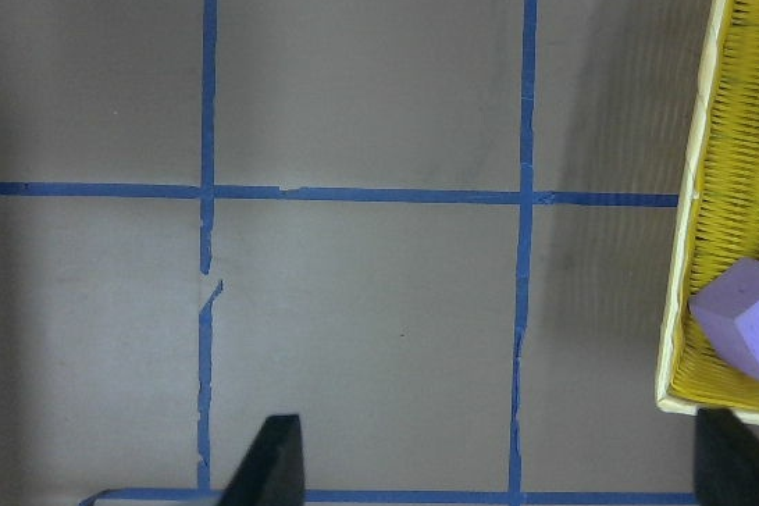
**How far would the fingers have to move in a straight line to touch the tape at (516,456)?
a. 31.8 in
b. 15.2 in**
b

